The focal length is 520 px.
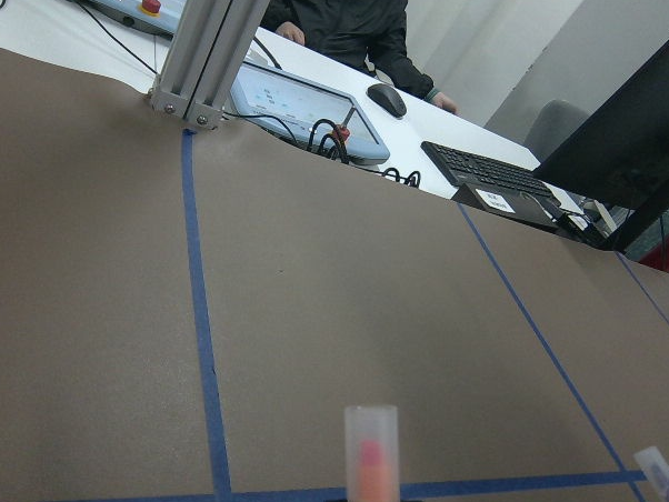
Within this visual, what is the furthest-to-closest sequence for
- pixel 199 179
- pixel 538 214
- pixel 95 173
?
pixel 538 214, pixel 199 179, pixel 95 173

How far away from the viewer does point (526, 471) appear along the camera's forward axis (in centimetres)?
40.8

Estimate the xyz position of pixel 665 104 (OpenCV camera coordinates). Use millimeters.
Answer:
(552, -244, 856)

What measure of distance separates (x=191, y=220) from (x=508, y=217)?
25.20 inches

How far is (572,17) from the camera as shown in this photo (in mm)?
1958

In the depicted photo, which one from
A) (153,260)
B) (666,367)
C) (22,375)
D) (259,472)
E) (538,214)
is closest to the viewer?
(22,375)

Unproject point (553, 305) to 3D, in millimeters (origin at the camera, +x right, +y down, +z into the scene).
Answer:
(278, 70, 651)

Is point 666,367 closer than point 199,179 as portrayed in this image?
No

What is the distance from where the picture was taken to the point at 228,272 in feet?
1.30

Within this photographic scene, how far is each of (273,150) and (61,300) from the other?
31.0 centimetres

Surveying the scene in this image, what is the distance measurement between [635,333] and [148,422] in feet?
2.24

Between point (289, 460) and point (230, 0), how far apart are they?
375 mm

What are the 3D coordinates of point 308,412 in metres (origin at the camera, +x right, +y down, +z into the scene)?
(-0.017, 0.107, 0.342)

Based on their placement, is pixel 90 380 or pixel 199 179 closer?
pixel 90 380

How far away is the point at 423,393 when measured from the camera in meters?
0.41

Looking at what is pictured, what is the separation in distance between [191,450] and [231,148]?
12.77 inches

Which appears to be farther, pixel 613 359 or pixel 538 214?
pixel 538 214

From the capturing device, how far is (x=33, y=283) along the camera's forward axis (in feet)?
1.01

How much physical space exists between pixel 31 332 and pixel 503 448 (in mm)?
349

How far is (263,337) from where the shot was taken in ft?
1.21

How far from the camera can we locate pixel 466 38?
237.3cm

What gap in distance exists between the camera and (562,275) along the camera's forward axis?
738mm

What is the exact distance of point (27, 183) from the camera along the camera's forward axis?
36.0 cm
